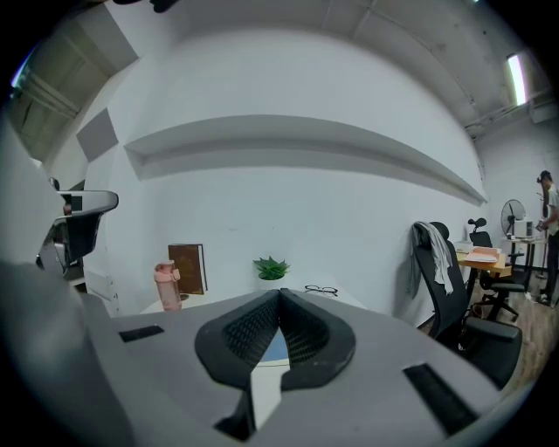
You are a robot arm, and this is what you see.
### What is the true 3D distance from the surface at <333, 145> to the surface at <170, 230> in inches? Just the number.
35.6

### I want to know how far the surface at <333, 145> is from the camera. I need it in inches. Just the number.
23.3

### Which is closer to the camera if you compare the surface at <170, 230> and the surface at <380, 155>?
surface at <170, 230>

### How far is the surface at <380, 155> to the surface at <274, 266> in inches? Just the number.
33.4

